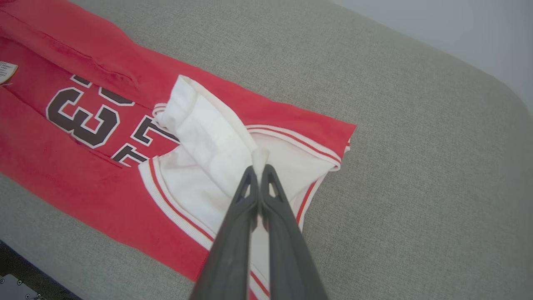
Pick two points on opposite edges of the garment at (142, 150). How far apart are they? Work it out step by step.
Real span: about 18.5 cm
Edge pixels: (106, 234), (180, 62)
Span in the image = sqrt((180 - 106)^2 + (234 - 62)^2) = 187 px
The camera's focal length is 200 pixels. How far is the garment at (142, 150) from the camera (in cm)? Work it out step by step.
Distance from the camera = focal length * real span / span in the image = 200 * 18.5 / 187 = 19.8 cm
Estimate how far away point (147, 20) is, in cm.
24.2
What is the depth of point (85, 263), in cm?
16.3
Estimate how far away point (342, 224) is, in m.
0.188
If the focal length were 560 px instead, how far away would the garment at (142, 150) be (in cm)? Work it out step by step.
Distance from the camera = focal length * real span / span in the image = 560 * 18.5 / 187 = 55.4 cm
